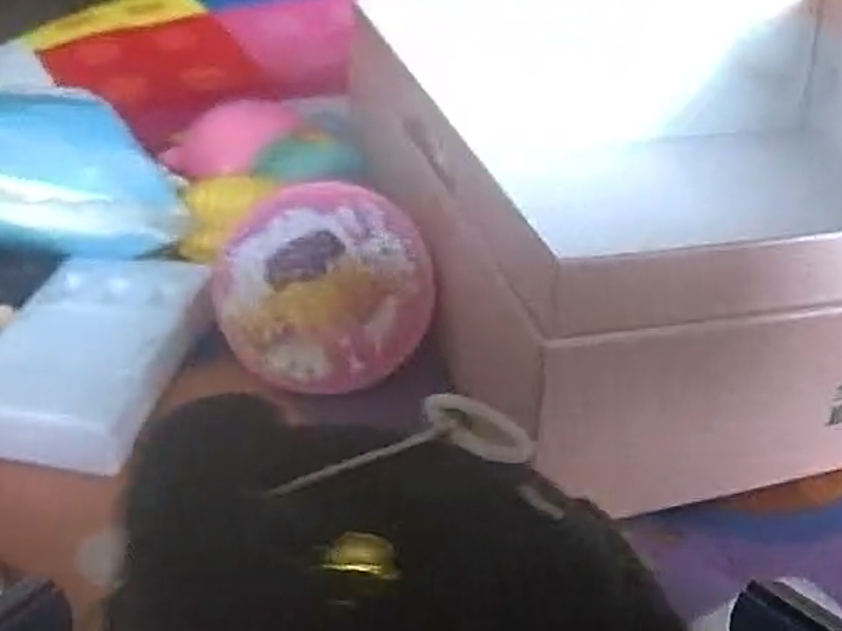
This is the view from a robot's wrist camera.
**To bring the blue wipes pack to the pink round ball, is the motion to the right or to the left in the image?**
right

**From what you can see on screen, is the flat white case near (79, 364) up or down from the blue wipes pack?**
down

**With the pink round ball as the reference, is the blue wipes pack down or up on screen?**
up

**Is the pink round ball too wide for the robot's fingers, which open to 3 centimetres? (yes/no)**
yes

